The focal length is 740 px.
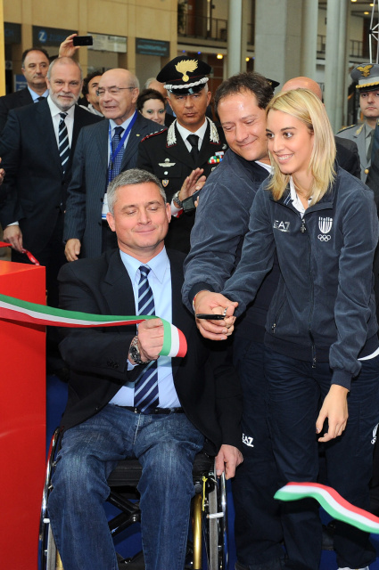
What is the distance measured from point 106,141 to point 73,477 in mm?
2433

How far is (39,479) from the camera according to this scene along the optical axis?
8.26 ft

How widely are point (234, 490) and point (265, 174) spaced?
1.11 meters

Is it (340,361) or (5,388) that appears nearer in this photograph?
(340,361)

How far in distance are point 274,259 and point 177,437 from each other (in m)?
0.64

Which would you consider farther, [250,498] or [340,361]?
[250,498]

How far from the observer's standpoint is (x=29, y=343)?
2.44m

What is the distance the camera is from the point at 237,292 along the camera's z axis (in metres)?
2.26

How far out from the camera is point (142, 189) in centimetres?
257

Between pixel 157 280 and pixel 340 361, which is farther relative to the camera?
pixel 157 280

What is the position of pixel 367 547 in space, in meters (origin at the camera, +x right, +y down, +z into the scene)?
(0.58, 0.86, 2.43)

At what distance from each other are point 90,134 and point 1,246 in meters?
1.48

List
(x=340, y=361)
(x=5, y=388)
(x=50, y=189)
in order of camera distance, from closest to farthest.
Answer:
(x=340, y=361)
(x=5, y=388)
(x=50, y=189)

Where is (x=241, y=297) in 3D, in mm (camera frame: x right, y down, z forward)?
(157, 39, 2256)

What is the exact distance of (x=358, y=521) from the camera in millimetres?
1677

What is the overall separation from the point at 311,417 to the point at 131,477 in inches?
23.2

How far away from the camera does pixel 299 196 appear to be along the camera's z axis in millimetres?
2139

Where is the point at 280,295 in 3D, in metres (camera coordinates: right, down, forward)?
(0.28, 0.03, 2.25)

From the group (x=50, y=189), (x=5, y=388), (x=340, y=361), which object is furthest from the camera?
(x=50, y=189)

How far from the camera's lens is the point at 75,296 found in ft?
8.10

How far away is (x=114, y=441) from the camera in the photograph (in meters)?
2.33

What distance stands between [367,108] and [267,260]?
8.12 ft

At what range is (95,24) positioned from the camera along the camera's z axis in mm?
16406
